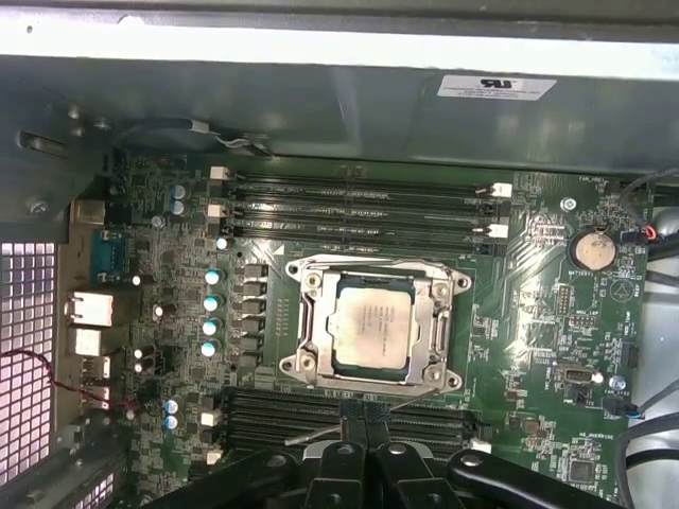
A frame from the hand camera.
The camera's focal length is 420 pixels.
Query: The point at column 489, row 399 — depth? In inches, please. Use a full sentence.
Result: Relative to the camera, the point at column 489, row 399 sits at a depth of 9.3 in.
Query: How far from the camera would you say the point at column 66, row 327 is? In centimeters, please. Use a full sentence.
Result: From the lens, the point at column 66, row 327 is about 22.5 cm away.
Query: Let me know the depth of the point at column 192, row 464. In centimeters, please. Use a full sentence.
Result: The distance between the lens and the point at column 192, row 464 is 24.9 cm.
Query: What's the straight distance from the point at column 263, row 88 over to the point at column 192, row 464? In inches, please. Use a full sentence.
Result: From the point at column 263, row 88 to the point at column 192, row 464 it is 8.6 in.
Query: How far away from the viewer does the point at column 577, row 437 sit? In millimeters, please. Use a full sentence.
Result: The point at column 577, row 437 sits 233 mm from the camera.
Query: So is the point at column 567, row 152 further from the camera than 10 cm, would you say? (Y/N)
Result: Y
